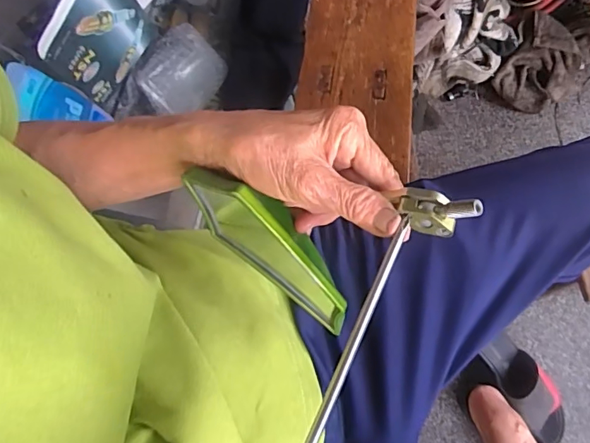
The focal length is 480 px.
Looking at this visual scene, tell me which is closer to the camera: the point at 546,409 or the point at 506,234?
the point at 506,234

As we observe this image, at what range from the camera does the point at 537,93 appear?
90.7 centimetres

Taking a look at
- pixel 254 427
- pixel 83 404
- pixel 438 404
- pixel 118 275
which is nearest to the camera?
pixel 83 404

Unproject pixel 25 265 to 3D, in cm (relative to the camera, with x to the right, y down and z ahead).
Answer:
(-12.3, 1.8, 25.2)

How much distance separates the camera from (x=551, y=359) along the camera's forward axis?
853mm

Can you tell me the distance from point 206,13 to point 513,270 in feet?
2.468

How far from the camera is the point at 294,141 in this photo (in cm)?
27.5

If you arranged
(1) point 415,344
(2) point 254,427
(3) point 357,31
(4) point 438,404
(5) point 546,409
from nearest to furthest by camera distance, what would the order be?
(2) point 254,427 < (1) point 415,344 < (3) point 357,31 < (5) point 546,409 < (4) point 438,404

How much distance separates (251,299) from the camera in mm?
396

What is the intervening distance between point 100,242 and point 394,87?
395 millimetres

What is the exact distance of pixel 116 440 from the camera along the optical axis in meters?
0.294

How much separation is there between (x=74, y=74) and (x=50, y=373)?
39.5cm

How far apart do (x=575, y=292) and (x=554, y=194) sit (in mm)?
621

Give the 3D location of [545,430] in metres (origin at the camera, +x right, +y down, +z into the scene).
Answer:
(0.414, 0.338, 0.784)

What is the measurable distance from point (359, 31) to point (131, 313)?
45.3 cm

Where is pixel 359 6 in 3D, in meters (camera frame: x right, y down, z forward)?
(0.088, -0.290, 0.606)

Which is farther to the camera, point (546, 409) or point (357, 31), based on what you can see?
point (546, 409)

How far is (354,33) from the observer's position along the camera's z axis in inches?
23.58

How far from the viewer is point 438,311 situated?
410 millimetres

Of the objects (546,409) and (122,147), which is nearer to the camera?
(122,147)

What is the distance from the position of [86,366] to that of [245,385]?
12.1 centimetres

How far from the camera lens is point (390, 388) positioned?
1.378ft

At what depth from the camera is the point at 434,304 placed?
1.347 feet
